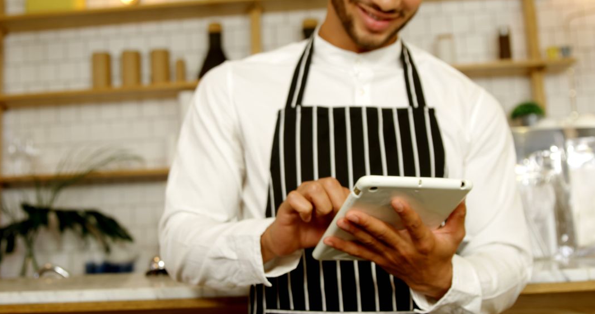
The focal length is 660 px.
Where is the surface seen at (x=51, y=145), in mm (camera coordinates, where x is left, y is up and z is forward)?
(1417, 68, 3832)

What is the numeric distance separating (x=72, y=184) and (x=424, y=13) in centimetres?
219

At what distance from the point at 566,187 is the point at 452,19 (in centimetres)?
216

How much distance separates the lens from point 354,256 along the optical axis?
39.9 inches

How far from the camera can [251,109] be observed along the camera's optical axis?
139 cm

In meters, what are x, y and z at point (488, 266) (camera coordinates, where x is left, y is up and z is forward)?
(-0.34, -0.19, 1.17)

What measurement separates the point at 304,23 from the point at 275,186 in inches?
92.9

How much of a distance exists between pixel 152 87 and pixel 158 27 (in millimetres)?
512

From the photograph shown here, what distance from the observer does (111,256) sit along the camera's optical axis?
341 cm

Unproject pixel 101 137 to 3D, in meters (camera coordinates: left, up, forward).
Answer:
(1.12, 0.11, 3.79)

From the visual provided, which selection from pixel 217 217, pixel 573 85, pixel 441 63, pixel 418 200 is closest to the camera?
pixel 418 200

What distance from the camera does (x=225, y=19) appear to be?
3811 mm

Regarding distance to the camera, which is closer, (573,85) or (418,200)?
(418,200)

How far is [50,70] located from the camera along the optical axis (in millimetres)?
3897

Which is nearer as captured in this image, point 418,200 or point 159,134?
point 418,200

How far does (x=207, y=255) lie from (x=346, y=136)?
37 cm

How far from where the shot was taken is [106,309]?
1.46 metres

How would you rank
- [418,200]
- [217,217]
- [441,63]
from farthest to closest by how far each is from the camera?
[441,63], [217,217], [418,200]

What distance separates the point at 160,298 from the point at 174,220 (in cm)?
30

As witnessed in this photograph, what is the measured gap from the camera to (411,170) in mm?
1311

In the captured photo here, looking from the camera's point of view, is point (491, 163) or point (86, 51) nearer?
point (491, 163)

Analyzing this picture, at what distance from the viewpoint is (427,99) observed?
144cm

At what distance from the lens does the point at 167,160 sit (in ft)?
11.7
